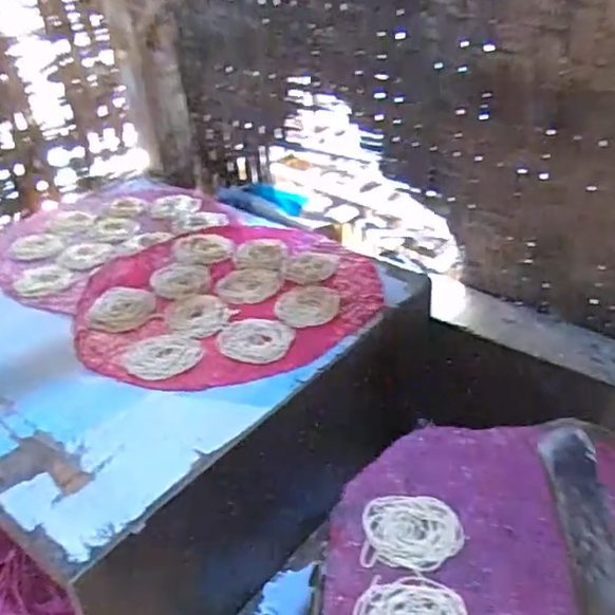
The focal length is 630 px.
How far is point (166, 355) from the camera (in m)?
0.664
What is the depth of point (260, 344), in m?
0.684
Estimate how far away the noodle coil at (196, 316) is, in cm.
73.2
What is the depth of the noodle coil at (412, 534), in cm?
51.5
